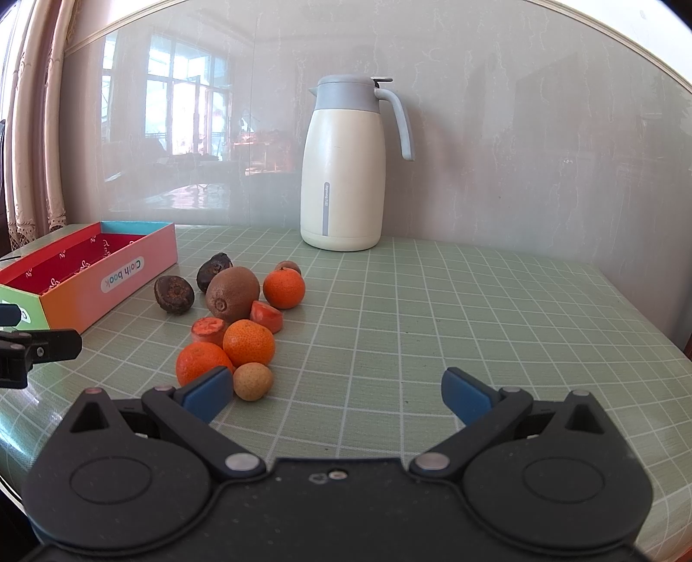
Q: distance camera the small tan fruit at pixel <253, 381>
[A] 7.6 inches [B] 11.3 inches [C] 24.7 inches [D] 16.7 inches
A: [A]
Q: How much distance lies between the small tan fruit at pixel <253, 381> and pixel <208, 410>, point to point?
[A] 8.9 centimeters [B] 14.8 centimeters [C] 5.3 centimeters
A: [A]
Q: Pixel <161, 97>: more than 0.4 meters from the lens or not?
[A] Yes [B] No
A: [A]
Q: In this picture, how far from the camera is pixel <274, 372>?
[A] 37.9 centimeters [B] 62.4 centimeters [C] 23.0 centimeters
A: [C]
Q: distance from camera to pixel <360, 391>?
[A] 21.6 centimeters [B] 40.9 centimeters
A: [A]
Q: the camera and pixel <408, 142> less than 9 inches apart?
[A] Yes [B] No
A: [B]
